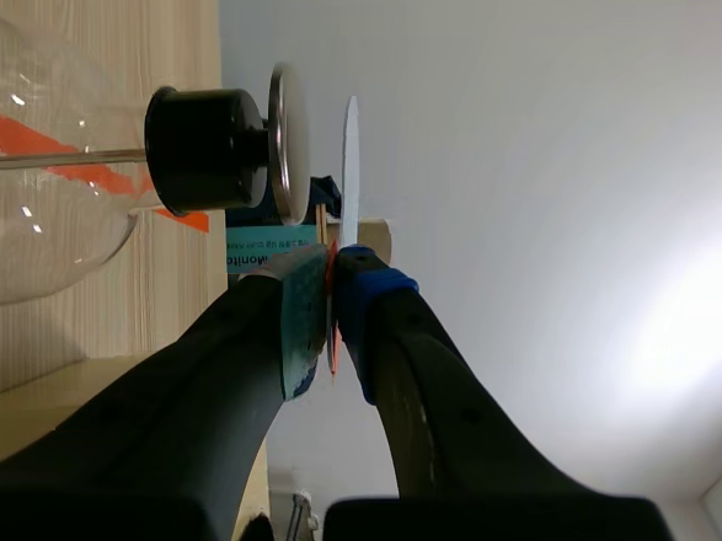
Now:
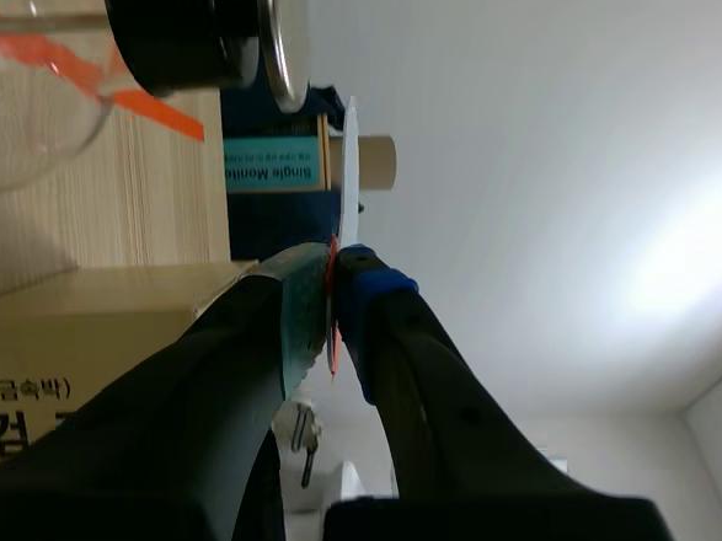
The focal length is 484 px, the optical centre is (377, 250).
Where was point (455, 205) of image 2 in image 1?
[451, 286]
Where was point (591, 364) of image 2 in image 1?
[598, 446]
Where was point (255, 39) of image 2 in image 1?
[264, 168]
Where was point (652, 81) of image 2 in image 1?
[630, 166]
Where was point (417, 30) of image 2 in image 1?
[408, 124]
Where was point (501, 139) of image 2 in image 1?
[492, 222]
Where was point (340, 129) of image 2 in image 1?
[337, 216]
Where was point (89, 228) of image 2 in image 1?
[98, 318]
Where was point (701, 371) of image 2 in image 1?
[714, 452]
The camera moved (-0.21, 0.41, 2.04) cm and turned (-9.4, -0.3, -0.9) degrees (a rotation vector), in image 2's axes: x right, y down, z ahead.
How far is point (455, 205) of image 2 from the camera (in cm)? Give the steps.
Same point in image 1: (451, 286)
Lens distortion: small
Without the rotation = (451, 286) rotated by (9.4, 0.3, 0.9) degrees = (454, 208)
Shift in y = 208 - 205 = 3 px, too small to triangulate
Depth ≈ 129.2 cm
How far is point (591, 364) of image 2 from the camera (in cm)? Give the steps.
Same point in image 1: (598, 446)
Lens distortion: small
Without the rotation = (598, 446) rotated by (9.4, 0.3, 0.9) degrees = (587, 362)
Shift in x = 587 - 591 = -4 px, too small to triangulate
Depth ≈ 193.3 cm
